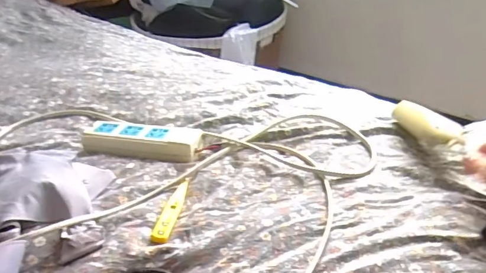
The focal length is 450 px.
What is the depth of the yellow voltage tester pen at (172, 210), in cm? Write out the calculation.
Opposite edges: (186, 179), (156, 243)
Actual size across the view ≈ 9.1 cm
Size in the image = √((186 - 156)² + (243 - 179)²) = 71 px
Distance from the camera = focal length × actual size / size in the image = 450 × 9.1 / 71 = 57.7 cm
